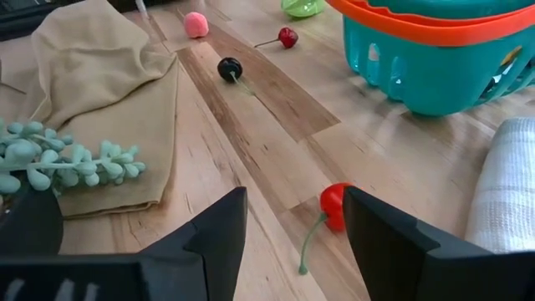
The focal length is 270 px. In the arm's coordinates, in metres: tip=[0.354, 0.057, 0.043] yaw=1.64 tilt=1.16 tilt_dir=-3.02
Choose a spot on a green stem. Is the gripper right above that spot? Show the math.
Green stem: at (311, 233)
Going straight down, the gripper lands at: (304, 257)
Error right in the image ≈ 0.005 m
Error up in the image ≈ 0.014 m
Image right, in the arm's axes = (cos(yaw), sin(yaw)) = (cos(1.64), sin(1.64)) = (-0.069, 0.998)
Image up, in the arm's axes = (-sin(yaw), cos(yaw)) = (-0.998, -0.069)
Move = error right · image right + error up · image up = 0.005 · (-0.069, 0.998) + 0.014 · (-0.998, -0.069) = (-0.014, 0.004) m
New position = tip + move = (0.354, 0.057) + (-0.014, 0.004) = (0.340, 0.061) m
Length of the move = √((-0.014)² + 0.004²) = 0.015 m
Lined up (within 0.02 m)? 0.015 < 0.02, so yes
